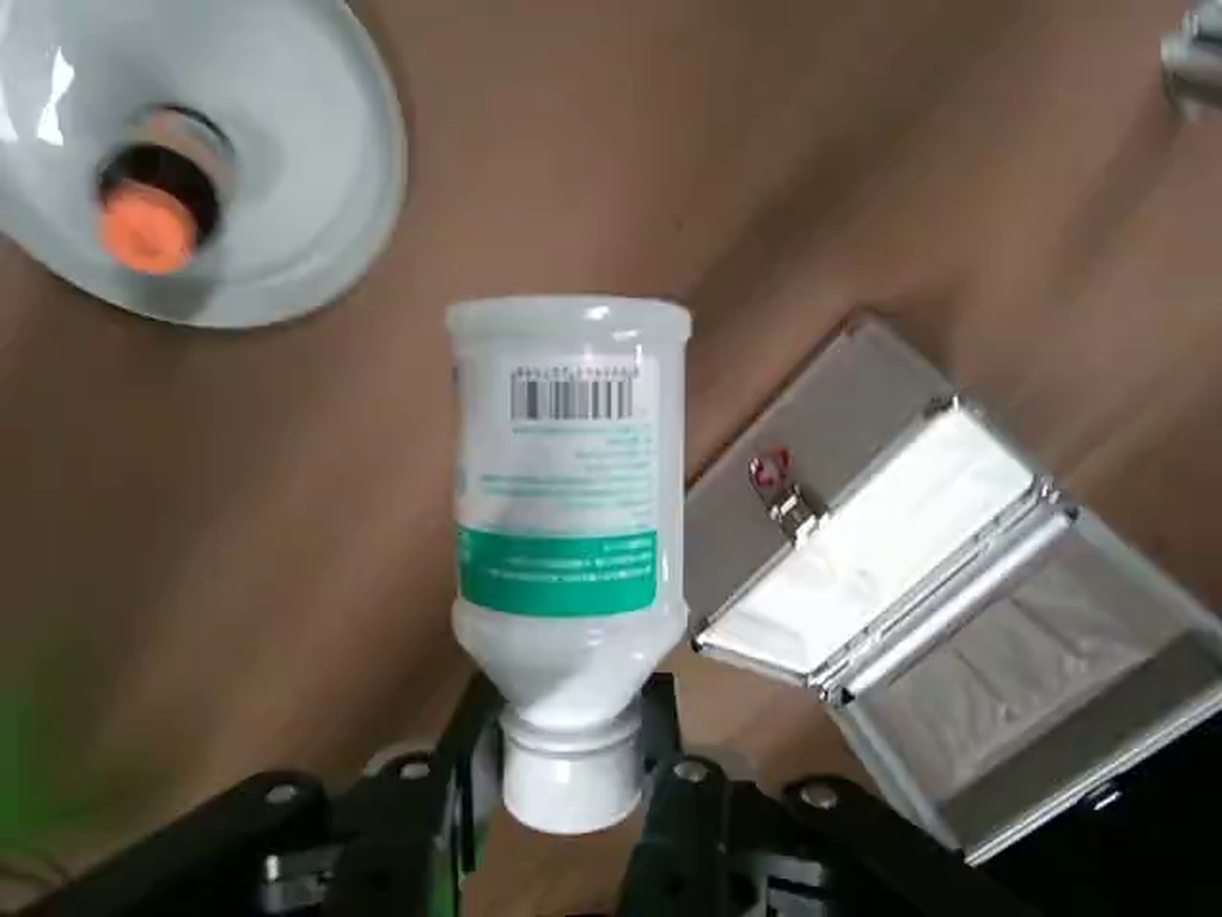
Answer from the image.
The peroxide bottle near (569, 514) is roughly 41 millimetres across.
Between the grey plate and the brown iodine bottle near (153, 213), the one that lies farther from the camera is the grey plate.
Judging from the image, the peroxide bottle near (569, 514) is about 99 millimetres long.
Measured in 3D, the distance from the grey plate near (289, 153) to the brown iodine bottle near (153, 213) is 105 millimetres.
